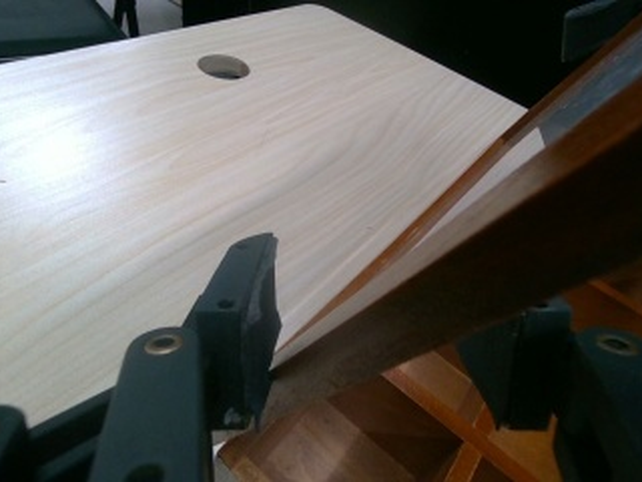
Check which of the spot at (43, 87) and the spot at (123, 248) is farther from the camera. The spot at (43, 87).
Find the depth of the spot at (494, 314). 50 mm.
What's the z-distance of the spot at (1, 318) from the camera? 206 mm.
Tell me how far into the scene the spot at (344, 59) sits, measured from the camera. 493 mm.
